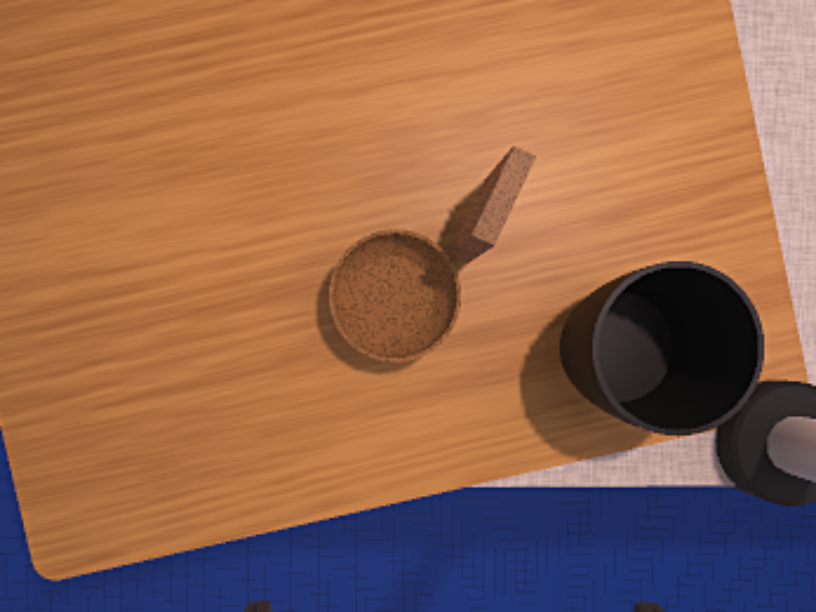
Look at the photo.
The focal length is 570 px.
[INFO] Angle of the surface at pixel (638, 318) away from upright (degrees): 90
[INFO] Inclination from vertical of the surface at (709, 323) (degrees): 7
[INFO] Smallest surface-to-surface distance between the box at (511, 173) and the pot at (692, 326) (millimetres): 75
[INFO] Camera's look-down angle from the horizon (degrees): 83
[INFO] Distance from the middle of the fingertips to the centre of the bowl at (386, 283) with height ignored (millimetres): 82
